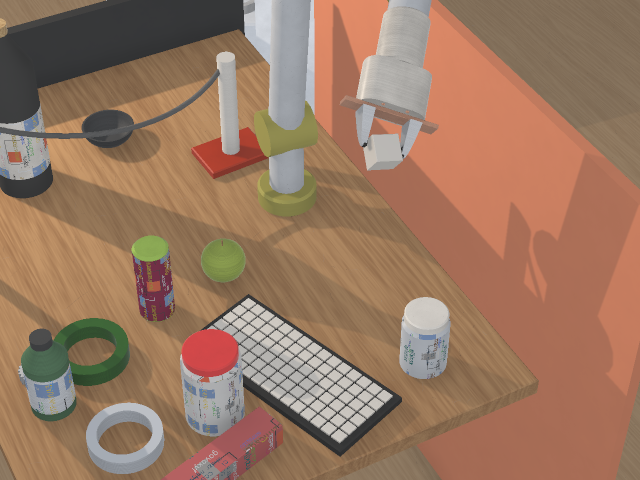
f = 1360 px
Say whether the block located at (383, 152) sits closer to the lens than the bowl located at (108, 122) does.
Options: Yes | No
Yes
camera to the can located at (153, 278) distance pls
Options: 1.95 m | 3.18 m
1.95 m
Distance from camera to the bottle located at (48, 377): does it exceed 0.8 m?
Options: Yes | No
Yes
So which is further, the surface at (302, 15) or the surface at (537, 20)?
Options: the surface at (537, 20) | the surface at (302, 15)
the surface at (537, 20)
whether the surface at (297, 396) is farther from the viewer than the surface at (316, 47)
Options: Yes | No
No
